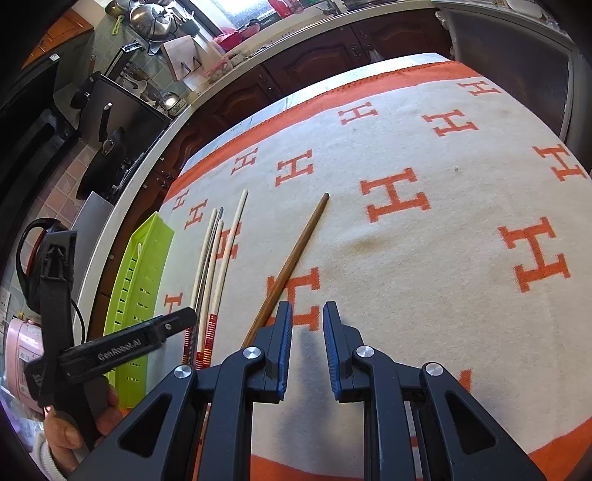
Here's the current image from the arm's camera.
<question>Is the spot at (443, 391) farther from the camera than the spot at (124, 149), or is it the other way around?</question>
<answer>the spot at (124, 149)</answer>
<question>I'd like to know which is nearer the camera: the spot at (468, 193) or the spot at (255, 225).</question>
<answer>the spot at (468, 193)</answer>
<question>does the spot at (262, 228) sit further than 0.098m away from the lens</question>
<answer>yep</answer>
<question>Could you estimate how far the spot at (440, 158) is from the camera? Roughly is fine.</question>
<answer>0.15m</answer>
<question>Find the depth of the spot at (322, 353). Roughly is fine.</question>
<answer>0.13m</answer>
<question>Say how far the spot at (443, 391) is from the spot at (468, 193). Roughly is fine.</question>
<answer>0.13m</answer>
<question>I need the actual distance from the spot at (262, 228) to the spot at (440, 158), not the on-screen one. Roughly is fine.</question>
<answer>0.17m</answer>
